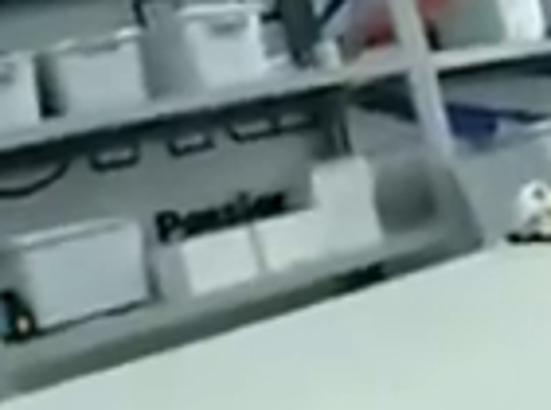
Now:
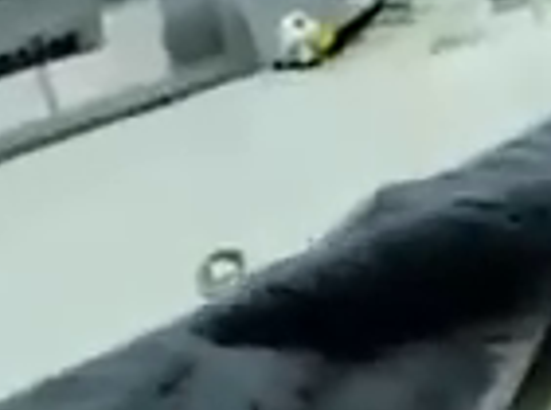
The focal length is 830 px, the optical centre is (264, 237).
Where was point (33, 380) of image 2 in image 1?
out of view
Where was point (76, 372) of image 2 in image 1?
out of view
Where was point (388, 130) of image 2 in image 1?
out of view
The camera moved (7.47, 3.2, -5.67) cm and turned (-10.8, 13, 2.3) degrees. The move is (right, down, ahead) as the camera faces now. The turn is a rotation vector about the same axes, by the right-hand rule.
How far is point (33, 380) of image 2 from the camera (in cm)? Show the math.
In image 1: out of view, so can't triangulate
Depth ~ 32.0 cm
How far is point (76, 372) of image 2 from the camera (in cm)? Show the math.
In image 1: out of view, so can't triangulate
Depth ~ 31.0 cm
